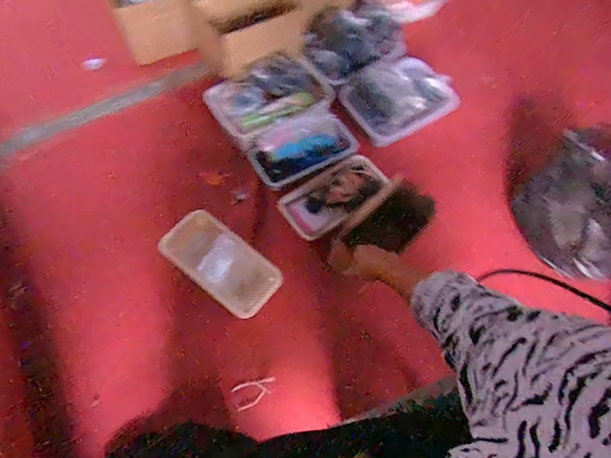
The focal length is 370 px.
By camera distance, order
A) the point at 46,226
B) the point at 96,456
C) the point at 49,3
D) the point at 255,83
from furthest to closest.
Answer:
the point at 49,3 → the point at 255,83 → the point at 46,226 → the point at 96,456

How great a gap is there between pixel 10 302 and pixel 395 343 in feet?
2.41

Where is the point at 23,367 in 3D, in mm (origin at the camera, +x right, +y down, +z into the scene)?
(-501, 246, 652)

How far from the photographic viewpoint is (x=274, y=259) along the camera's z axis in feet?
2.71

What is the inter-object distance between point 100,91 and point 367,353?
3.869ft

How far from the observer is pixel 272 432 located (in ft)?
2.26

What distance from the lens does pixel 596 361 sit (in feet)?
0.66

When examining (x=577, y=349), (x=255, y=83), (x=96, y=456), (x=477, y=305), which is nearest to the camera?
(x=577, y=349)

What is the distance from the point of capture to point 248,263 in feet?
2.71

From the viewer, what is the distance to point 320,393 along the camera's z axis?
71.7 cm

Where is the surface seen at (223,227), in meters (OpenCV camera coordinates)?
(-0.191, -0.003, 0.850)

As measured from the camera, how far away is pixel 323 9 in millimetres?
1085

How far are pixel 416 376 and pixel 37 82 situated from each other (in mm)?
1381

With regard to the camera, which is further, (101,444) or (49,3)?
(49,3)

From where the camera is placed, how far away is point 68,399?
0.66 m

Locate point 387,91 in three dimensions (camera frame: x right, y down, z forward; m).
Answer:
(0.230, -0.384, 1.025)

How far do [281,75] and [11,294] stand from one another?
775 millimetres

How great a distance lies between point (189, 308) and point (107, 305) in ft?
0.55

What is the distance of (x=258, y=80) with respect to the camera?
97.9 centimetres

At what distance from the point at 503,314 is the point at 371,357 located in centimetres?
43.5

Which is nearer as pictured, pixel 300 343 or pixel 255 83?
pixel 300 343

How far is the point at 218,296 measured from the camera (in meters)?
0.79

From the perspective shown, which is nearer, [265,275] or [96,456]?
[96,456]
